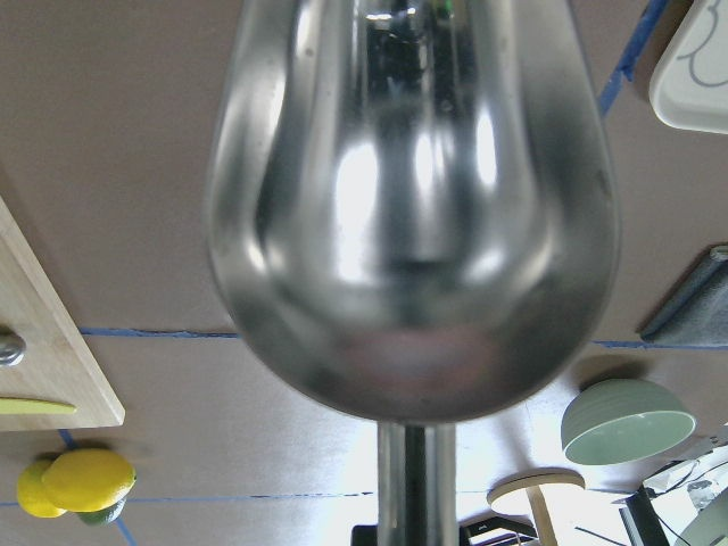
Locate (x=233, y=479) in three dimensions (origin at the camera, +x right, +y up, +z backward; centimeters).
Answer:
(-17.3, -27.3, -69.0)

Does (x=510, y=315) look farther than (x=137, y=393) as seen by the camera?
No

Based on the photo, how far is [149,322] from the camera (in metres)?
0.424

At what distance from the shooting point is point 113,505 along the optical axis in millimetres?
593

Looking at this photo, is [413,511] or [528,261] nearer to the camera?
[413,511]

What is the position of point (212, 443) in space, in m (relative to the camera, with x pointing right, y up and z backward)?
(-0.175, -0.196, -0.601)

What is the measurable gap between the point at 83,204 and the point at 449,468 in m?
0.304

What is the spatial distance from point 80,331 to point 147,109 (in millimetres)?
227

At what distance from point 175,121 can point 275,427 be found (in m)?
0.390

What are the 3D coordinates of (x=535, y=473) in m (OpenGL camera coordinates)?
(0.249, -0.297, -0.770)

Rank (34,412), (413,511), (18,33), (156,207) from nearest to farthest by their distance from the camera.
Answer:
(413,511)
(18,33)
(156,207)
(34,412)

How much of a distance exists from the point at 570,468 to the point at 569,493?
2.82 inches

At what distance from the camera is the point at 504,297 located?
125mm

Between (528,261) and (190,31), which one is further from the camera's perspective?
(190,31)

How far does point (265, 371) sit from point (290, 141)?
39.2 centimetres

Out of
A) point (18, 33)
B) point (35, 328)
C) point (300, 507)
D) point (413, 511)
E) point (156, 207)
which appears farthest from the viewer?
point (300, 507)

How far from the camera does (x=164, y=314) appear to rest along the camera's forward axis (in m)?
0.418

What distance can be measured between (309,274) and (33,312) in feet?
1.125

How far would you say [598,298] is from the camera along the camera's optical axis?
5.65 inches

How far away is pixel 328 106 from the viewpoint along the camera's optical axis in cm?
13.0

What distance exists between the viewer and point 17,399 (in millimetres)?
462

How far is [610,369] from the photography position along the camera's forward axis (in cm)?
54.5

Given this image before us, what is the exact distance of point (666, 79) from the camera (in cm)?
29.1
